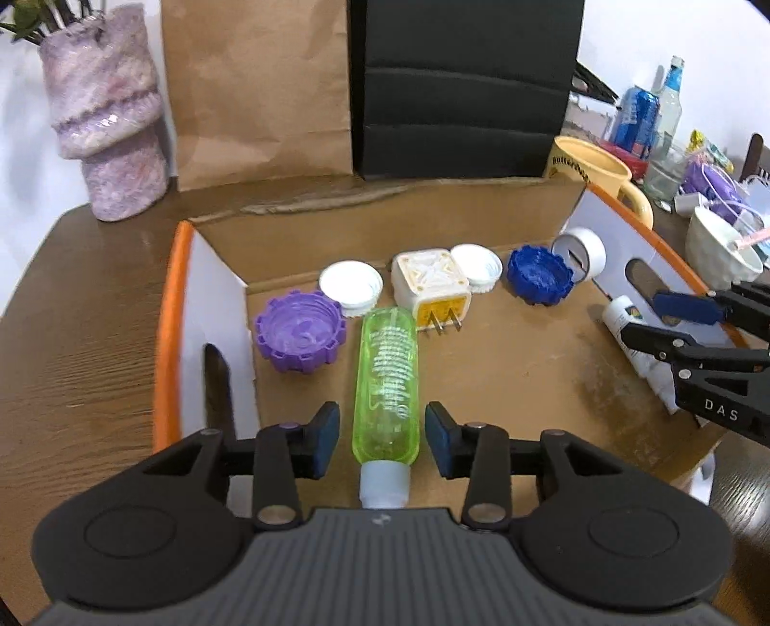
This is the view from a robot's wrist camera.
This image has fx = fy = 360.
Was the camera aimed too far right to have the blue lid seen at column 538, row 275 centred?
no
If this photo were flipped top to bottom, which half would the part of the box seen at column 522, row 368 appear in, left or right?
right
If you were aiming the camera, would you swing it left or right to put the blue lid seen at column 538, row 275 dead centre?
right
